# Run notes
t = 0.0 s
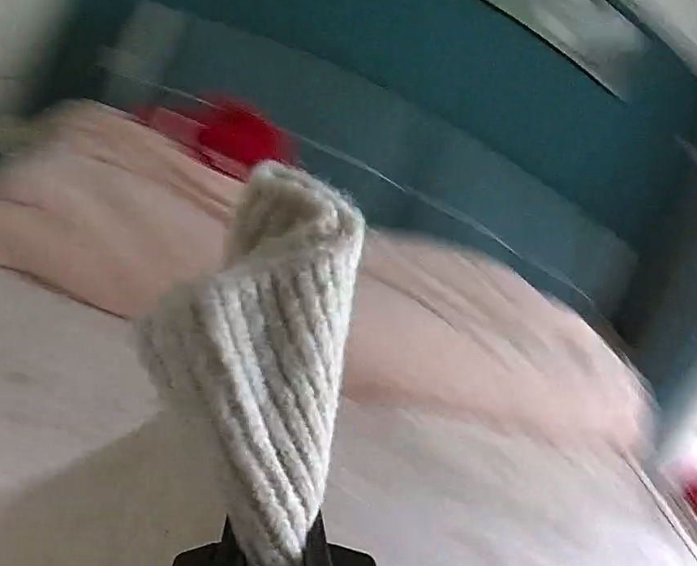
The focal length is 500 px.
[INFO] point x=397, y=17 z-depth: 161 centimetres
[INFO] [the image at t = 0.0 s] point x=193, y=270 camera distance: 69 centimetres
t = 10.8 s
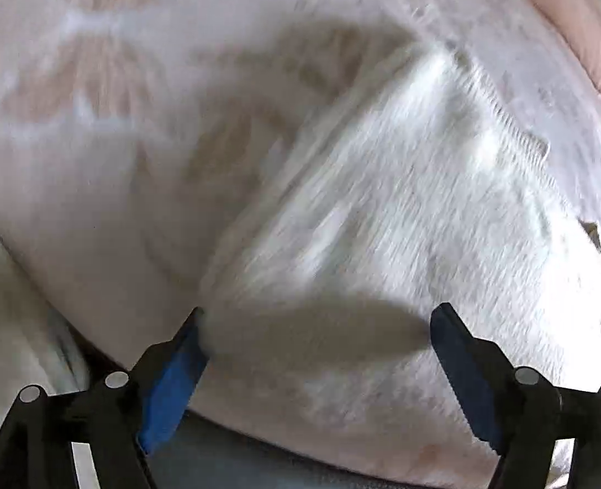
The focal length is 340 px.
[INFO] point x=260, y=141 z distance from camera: 14 centimetres
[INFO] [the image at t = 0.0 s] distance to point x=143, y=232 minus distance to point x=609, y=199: -120 centimetres
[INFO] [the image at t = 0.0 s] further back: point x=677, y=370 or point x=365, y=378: Point x=677, y=370
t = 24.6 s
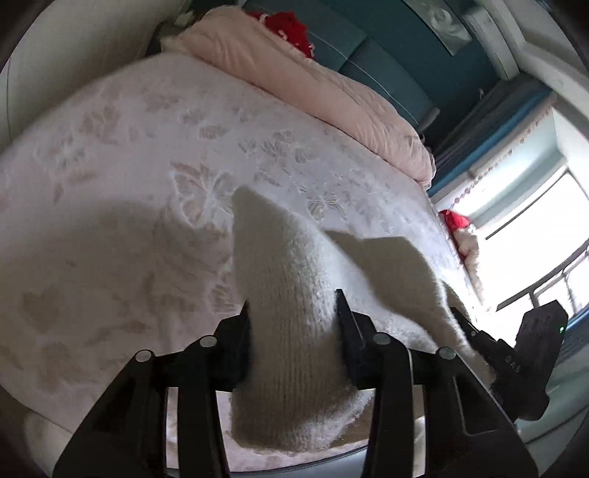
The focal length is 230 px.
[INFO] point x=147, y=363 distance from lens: 6 centimetres
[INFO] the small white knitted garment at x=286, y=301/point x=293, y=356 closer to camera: Point x=293, y=356
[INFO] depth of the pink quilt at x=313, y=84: 76 centimetres
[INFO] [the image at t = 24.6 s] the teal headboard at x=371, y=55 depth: 125 centimetres
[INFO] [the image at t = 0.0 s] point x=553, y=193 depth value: 178 centimetres
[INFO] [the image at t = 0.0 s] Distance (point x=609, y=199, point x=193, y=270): 181 centimetres
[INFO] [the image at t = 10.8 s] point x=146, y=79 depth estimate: 12 centimetres
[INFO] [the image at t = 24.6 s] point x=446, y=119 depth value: 171 centimetres
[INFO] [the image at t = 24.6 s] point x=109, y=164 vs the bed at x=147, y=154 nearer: Point x=109, y=164
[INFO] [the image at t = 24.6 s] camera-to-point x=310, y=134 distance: 70 centimetres
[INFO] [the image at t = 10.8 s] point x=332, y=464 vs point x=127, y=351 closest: Point x=127, y=351
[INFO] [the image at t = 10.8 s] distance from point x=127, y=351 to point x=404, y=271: 10 centimetres
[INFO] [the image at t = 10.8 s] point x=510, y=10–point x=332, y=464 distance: 68 centimetres
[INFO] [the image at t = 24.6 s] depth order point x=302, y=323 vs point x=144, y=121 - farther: Point x=144, y=121
